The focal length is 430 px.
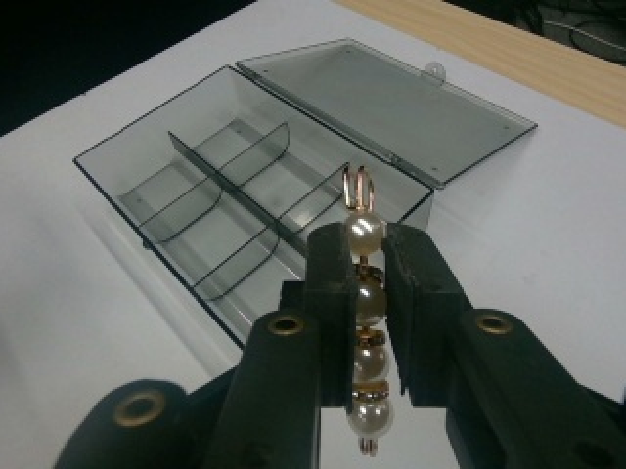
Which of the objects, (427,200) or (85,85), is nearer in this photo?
(427,200)

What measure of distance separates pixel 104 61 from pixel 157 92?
0.111 metres

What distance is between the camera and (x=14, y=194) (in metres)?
0.318

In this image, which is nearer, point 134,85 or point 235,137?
point 235,137

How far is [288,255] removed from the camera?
253mm

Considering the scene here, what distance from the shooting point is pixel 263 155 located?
11.41 inches

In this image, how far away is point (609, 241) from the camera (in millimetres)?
234

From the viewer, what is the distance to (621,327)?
206 millimetres

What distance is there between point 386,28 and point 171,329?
321 millimetres

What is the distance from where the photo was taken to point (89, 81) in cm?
43.0

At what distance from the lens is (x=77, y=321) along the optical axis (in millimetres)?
250

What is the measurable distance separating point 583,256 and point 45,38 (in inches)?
19.00

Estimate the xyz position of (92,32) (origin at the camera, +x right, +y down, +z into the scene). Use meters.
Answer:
(-0.217, -0.200, 0.424)

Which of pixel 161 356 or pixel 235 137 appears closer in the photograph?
pixel 161 356

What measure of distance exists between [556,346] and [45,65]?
48.2cm

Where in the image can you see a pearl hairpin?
[360,323]

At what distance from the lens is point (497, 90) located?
12.57 inches

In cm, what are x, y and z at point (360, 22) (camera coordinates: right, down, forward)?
(4.6, -20.1, 39.9)
